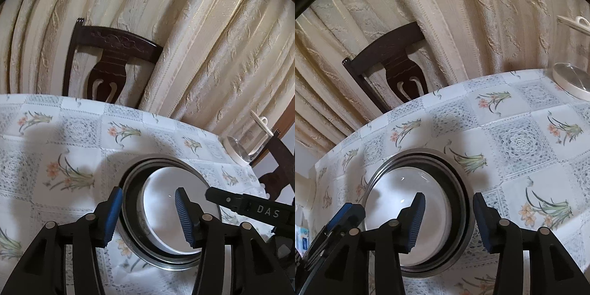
(1) I'd like to know how much farther the surface at column 464, row 70 is than the surface at column 481, row 109 from where the camera is. (in cm) Digits only.
Solution: 18.0
(2) The surface at column 439, row 166 further away than the surface at column 503, row 97? Write 1 for yes and 0 for no.
Solution: 0
(3) In this picture, how far from the camera is the surface at column 353, row 212 (cm)? Digits only.
Solution: 10.6
(4) Find the depth of the surface at column 507, row 186. (in cm) Digits only.
Solution: 16.4
